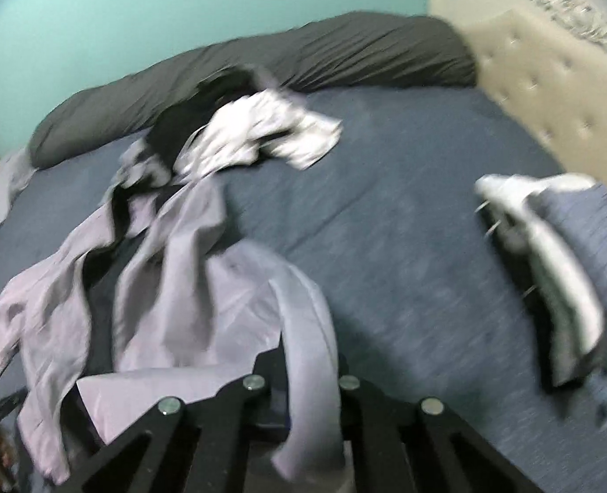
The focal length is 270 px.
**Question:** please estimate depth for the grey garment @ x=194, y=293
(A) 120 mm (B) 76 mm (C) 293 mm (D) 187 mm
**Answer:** C

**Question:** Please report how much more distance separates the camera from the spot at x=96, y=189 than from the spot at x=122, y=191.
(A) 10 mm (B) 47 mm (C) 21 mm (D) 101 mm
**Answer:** D

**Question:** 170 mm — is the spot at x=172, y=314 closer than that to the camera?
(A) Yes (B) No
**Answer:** B

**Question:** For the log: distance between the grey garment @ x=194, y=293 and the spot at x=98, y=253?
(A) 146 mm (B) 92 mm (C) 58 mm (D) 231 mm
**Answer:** D

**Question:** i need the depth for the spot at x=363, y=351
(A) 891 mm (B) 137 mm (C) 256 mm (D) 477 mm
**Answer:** C

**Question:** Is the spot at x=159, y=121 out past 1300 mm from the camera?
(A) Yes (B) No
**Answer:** B

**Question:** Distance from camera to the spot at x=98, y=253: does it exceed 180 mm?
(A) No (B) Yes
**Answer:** B

